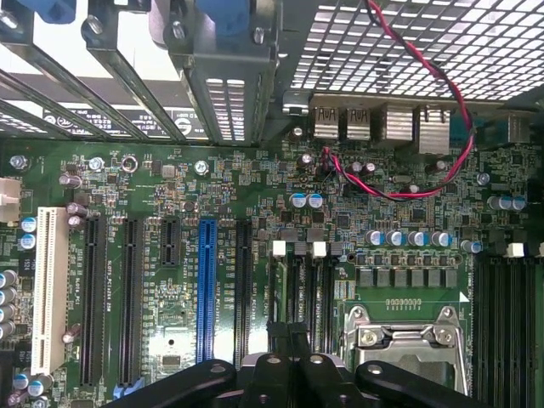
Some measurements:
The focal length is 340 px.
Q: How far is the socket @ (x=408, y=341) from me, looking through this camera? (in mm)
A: 193
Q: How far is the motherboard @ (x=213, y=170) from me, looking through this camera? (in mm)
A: 194
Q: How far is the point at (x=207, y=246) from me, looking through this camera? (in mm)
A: 187
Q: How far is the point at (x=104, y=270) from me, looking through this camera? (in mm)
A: 187
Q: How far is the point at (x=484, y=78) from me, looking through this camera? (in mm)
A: 143
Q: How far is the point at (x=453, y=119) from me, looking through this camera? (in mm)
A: 188
